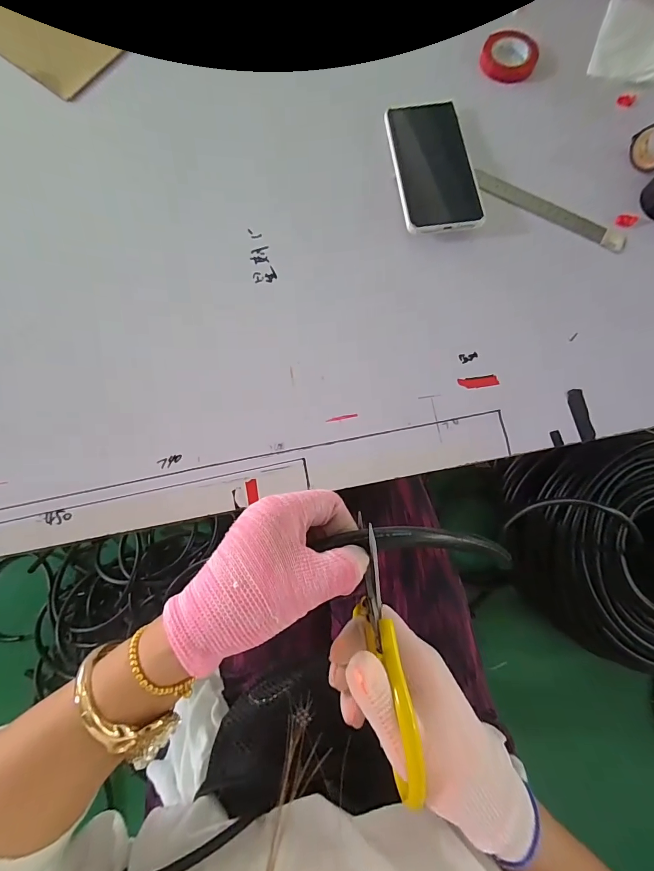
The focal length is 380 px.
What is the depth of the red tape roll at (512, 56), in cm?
43.5
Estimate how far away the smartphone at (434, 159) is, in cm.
39.5
